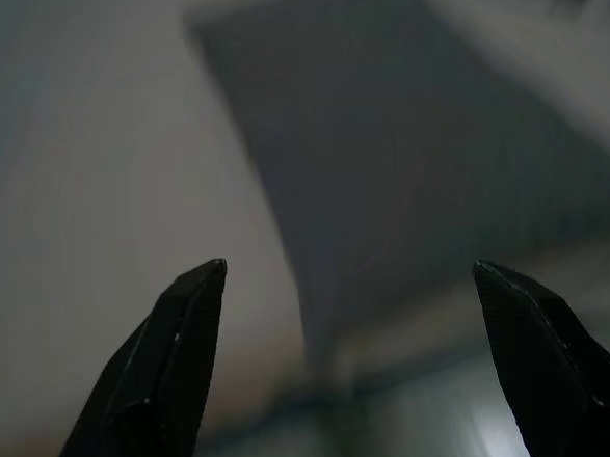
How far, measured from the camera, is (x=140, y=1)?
2.389 feet

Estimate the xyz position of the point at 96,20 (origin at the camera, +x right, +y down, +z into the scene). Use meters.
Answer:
(-0.373, -0.372, 0.748)

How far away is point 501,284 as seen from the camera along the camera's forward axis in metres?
0.097

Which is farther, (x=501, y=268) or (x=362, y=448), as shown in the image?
(x=362, y=448)

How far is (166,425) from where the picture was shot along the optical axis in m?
0.073

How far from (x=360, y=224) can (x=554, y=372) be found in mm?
234

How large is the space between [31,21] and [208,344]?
37.11 inches

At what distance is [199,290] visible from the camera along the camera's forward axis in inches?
3.61

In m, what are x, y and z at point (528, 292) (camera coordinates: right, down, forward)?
(0.047, 0.013, 0.087)

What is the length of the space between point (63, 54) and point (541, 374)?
0.874 meters

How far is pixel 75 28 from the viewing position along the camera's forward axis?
29.64 inches

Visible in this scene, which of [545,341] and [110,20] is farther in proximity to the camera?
[110,20]

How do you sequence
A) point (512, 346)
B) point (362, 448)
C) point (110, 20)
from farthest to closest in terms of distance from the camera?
point (110, 20) > point (362, 448) > point (512, 346)

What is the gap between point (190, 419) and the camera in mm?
83

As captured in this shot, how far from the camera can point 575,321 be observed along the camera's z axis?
7.8cm

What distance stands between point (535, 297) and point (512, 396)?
0.082 ft

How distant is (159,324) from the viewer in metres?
0.081

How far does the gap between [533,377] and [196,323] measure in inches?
2.72

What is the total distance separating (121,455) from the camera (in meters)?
0.066

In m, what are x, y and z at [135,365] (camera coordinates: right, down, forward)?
(-0.029, 0.023, 0.073)

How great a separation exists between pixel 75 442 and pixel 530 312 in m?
0.083

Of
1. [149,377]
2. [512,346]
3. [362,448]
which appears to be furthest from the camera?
[362,448]
